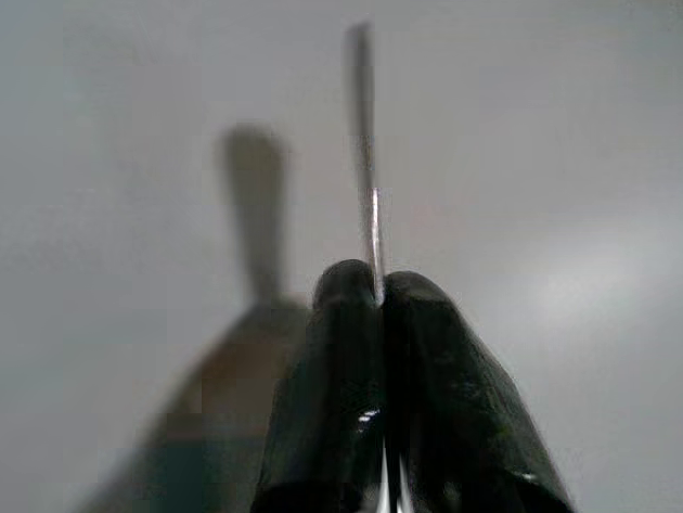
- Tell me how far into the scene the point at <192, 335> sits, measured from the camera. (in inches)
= 3.9
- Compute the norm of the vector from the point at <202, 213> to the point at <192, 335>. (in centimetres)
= 3.1
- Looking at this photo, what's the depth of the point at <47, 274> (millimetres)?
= 92
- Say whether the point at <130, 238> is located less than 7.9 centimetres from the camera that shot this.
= Nope.
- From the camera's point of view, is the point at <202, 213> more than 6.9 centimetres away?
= Yep.
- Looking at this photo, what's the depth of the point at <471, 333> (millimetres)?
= 70
